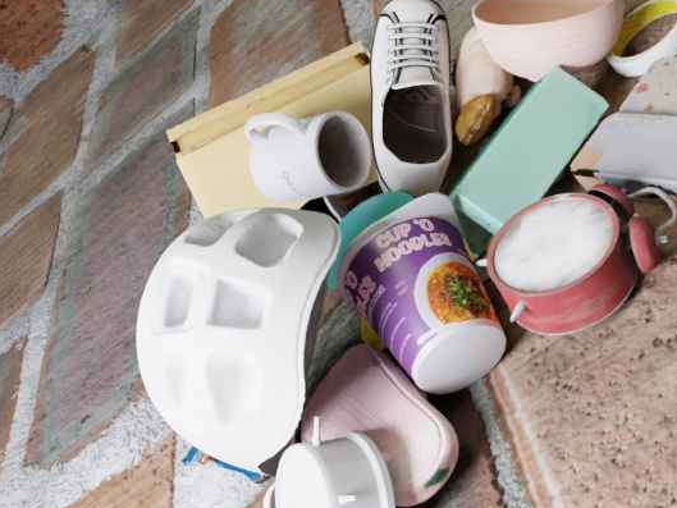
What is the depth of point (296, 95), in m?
1.264
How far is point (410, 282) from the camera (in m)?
0.920
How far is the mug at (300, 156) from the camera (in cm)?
120.9
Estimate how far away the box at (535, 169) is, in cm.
107.8
